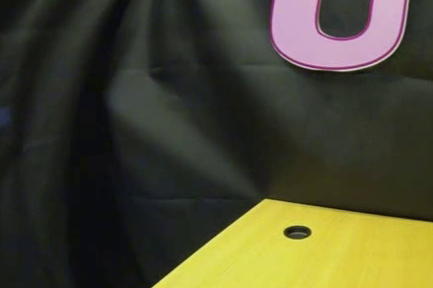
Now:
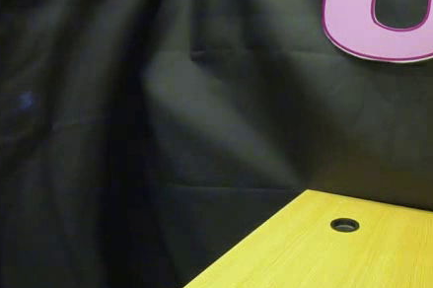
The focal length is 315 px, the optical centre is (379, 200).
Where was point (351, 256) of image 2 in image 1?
[302, 262]
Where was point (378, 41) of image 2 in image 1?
[322, 51]
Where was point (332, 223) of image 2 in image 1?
[285, 231]
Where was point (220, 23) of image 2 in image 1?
[175, 39]
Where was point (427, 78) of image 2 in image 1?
[372, 85]
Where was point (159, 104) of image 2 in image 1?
[121, 120]
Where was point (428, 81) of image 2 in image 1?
[373, 87]
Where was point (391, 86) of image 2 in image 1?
[336, 94]
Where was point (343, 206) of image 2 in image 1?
[297, 214]
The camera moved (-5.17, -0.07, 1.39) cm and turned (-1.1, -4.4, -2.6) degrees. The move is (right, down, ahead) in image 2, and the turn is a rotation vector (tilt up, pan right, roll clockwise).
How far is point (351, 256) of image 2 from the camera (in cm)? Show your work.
Same point in image 1: (302, 262)
Lens distortion: too large to triangulate
Estimated depth ≈ 49.9 cm
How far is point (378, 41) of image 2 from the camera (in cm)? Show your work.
Same point in image 1: (322, 51)
Lens distortion: too large to triangulate
Estimated depth ≈ 53.4 cm
